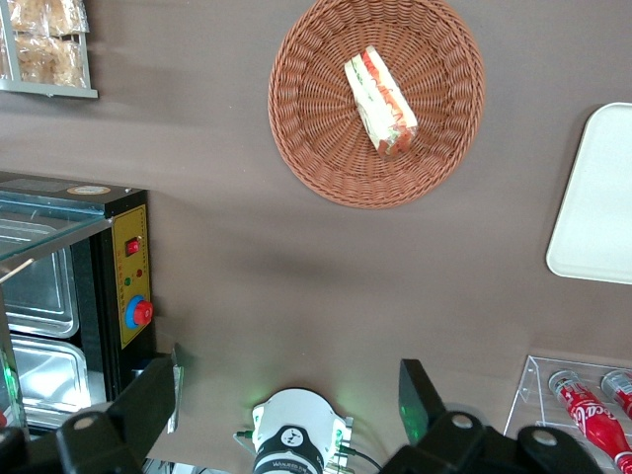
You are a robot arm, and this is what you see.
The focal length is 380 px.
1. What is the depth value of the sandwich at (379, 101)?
Roughly 48 centimetres from the viewpoint.
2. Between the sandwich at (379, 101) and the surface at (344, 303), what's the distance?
Best guess: 36 centimetres.
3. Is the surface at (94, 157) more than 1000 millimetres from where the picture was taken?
No
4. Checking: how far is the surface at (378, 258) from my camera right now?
Depth: 65 centimetres.
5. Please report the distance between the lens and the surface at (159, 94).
Maybe 61 centimetres.
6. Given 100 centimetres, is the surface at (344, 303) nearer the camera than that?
Yes
